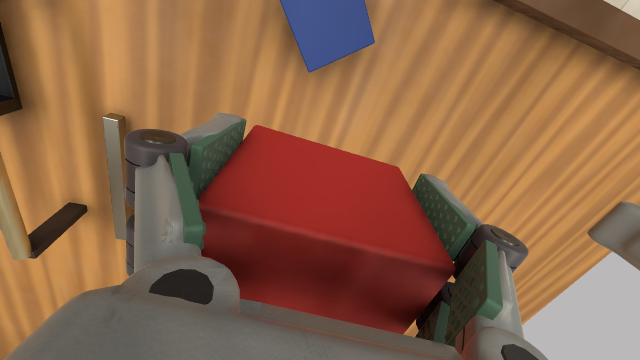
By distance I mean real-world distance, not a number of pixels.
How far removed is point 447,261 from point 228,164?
88 mm

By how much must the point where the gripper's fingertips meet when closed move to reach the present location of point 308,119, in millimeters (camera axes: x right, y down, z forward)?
(-21, -113, 313)

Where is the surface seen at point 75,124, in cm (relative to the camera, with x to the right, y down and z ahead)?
(-39.3, -8.9, 41.2)

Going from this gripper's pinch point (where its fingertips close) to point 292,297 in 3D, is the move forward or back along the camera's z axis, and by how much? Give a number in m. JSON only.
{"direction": "back", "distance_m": 0.033}

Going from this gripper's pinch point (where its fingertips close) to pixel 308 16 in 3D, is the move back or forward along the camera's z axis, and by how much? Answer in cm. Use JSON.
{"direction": "forward", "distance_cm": 16.8}

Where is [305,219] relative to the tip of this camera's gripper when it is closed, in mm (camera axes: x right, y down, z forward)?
(-6, 4, -43)

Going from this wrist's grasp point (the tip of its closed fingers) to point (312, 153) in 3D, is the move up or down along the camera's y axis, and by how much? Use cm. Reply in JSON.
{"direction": "up", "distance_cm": 2.3}

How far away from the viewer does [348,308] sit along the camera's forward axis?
0.099 metres

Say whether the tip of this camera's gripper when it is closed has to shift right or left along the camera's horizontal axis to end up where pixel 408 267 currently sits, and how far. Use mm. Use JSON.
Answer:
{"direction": "right", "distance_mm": 29}

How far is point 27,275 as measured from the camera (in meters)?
0.571

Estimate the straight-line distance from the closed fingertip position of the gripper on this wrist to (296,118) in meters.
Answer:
0.334

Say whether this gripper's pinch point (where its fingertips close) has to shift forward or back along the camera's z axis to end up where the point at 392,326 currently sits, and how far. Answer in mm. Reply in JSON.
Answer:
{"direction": "back", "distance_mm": 25}

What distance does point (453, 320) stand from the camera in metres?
0.068

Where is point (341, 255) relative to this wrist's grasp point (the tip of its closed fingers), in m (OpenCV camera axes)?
(0.006, 0.016, -0.044)

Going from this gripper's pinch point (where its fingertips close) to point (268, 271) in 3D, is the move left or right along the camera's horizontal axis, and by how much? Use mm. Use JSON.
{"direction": "left", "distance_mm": 19}

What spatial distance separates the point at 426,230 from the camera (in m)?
0.103

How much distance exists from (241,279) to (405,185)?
0.299ft

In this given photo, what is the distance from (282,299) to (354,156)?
85 millimetres

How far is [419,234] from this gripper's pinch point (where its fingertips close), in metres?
0.049

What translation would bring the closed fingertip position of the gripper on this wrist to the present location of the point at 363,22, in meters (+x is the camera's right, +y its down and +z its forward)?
(0.051, -0.196, 0.176)
